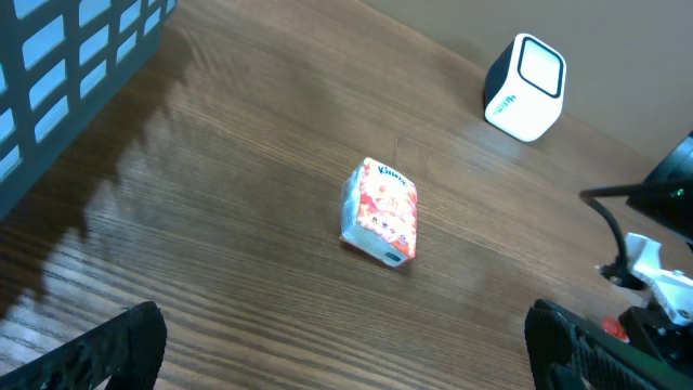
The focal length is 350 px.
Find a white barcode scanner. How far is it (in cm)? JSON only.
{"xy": [525, 77], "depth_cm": 45.0}
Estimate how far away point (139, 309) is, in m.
0.085
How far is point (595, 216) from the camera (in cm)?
45.4
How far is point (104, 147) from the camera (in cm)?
22.9
